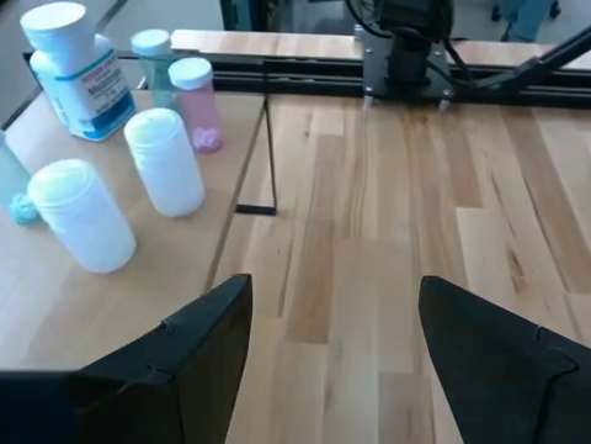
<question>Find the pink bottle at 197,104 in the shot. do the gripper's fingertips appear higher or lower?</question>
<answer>lower</answer>
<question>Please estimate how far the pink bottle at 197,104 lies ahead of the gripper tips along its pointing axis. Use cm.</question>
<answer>17.6 cm</answer>
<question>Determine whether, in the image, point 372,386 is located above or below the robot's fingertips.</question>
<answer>below</answer>
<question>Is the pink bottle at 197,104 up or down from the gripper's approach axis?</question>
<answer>up</answer>
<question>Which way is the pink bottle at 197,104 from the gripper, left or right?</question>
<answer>left</answer>
